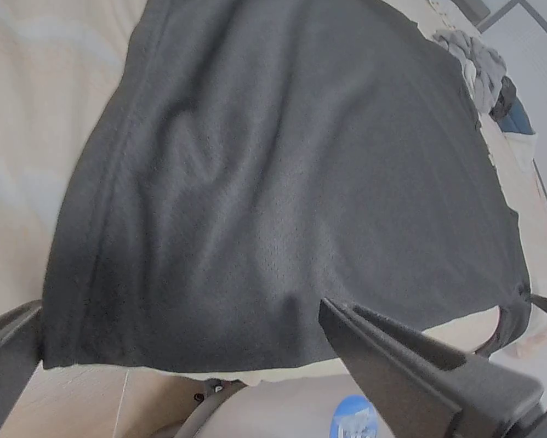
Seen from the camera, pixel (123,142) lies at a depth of 4 inches.
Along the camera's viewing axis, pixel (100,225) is 3 inches out.
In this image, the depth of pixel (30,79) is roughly 3 inches.
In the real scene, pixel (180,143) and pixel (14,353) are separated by 4 inches, point to point.
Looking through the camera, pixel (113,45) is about 4 inches away.
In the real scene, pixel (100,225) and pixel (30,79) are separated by 3 inches, point to point.
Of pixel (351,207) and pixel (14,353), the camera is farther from pixel (351,207).
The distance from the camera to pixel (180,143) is 5 inches.
